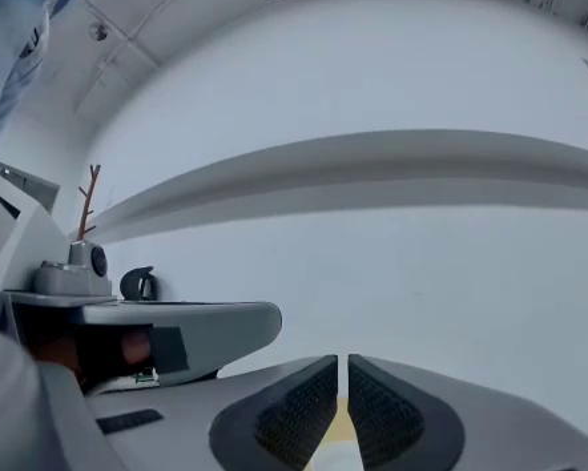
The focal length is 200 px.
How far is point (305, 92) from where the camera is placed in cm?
62.1

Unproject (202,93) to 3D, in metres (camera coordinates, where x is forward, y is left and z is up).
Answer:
(0.850, 0.448, 0.656)

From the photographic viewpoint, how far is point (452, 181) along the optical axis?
20.42 inches

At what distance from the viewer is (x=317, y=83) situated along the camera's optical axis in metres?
0.618

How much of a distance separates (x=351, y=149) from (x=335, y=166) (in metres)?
0.109

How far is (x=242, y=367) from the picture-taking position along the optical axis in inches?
25.78

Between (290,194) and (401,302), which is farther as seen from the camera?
(290,194)

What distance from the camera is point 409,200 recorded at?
1.843 ft

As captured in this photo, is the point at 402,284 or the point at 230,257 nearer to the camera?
the point at 402,284

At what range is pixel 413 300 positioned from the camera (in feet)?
1.602

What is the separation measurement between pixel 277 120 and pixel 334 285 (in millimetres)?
553

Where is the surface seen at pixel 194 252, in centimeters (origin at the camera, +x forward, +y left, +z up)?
(84.1, 41.9, -6.3)

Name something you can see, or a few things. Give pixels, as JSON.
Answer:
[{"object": "cup", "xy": [338, 470]}]

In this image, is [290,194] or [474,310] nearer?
[474,310]

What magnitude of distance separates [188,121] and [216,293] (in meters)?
0.729

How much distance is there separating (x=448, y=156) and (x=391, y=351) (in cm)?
65.2

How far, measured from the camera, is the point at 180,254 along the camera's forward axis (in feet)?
2.874

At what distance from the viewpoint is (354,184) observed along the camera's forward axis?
0.642 meters
